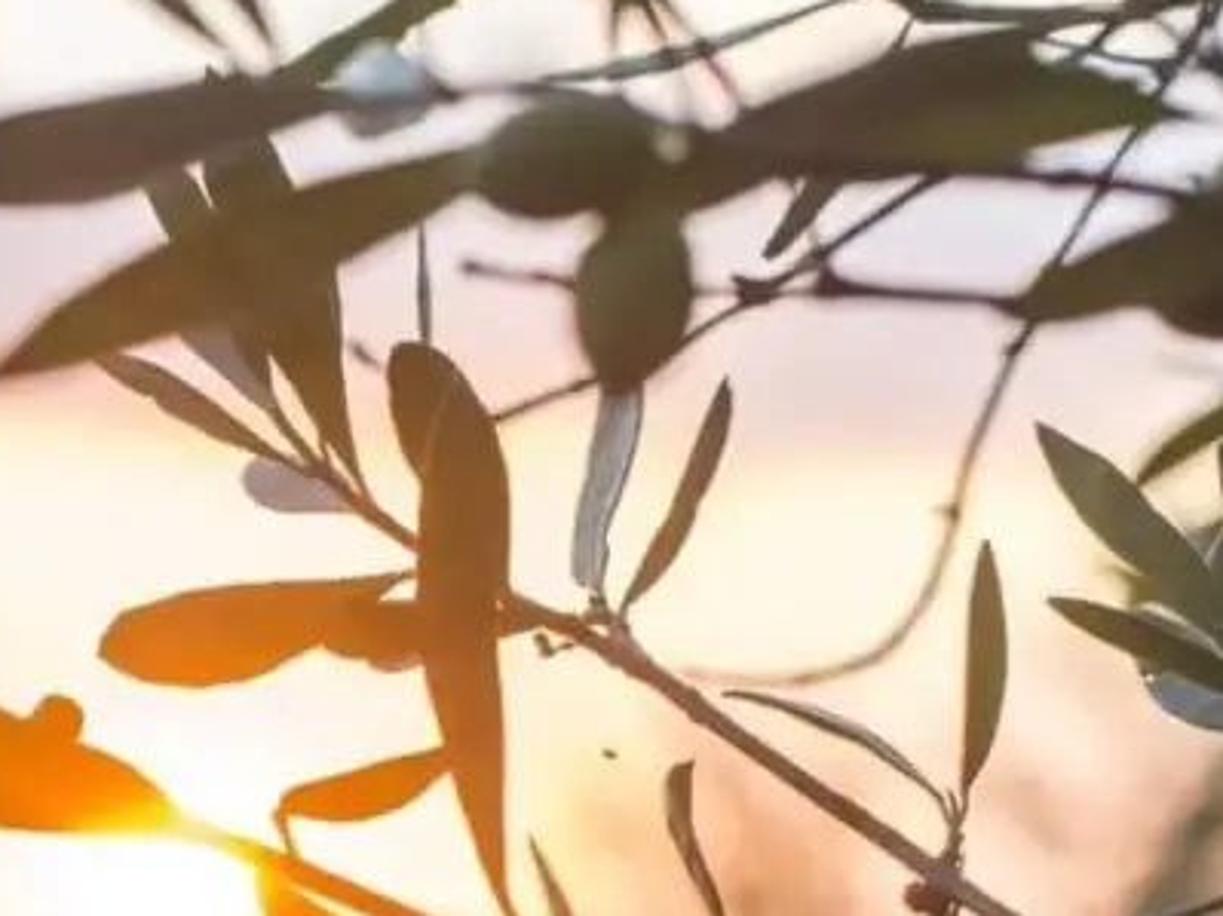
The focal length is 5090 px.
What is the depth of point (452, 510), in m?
0.536
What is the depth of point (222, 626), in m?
0.563
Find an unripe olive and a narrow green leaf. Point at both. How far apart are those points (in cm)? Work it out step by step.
Unripe olive: at (571, 157), depth ≈ 43.0 cm
Narrow green leaf: at (461, 580), depth ≈ 53.5 cm
Gap in the image plane ≈ 2.6 cm
Depth gap = 53.5 - 43.0 = 10.5 cm
Distance = √(gap in the image plane² + depth gap²) = √(2.6² + 10.5²) = 10.8 cm
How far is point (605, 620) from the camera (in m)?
0.659
